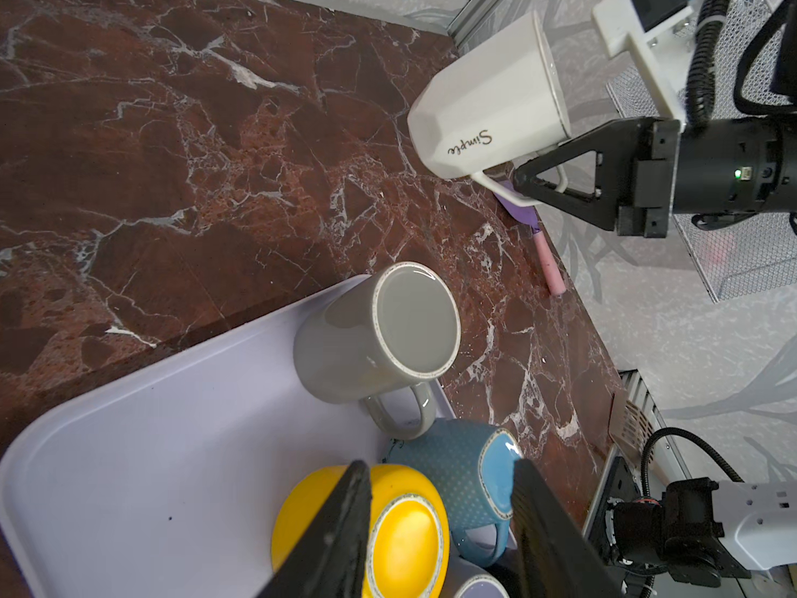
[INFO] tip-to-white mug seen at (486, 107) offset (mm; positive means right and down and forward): +33, -71, +205
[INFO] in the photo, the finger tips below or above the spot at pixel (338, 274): below
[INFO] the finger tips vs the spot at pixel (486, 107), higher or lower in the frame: lower
